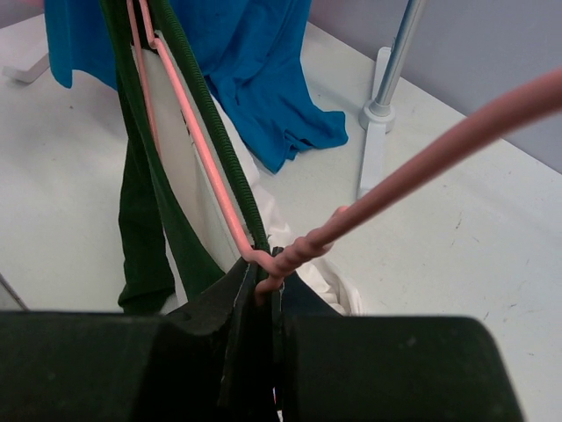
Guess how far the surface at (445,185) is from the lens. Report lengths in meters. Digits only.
0.543
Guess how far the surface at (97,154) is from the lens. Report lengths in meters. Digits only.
0.502
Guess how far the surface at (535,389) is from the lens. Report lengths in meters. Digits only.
0.399
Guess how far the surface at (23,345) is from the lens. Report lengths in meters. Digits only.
0.032
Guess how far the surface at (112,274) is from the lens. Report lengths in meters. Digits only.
0.414
